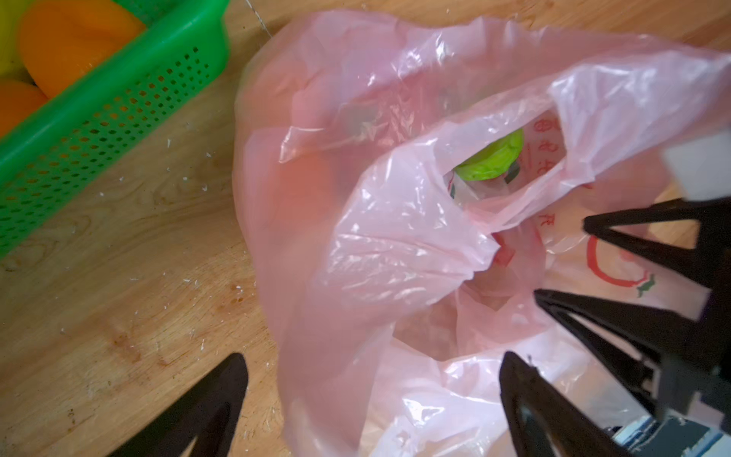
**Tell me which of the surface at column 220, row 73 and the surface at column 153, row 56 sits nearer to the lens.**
The surface at column 153, row 56

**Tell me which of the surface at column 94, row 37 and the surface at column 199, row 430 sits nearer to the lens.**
The surface at column 199, row 430

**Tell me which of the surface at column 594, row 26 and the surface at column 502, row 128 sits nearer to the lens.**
The surface at column 502, row 128

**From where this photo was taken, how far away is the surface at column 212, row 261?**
22.1 cm

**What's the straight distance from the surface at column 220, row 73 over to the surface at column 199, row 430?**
24.5 cm

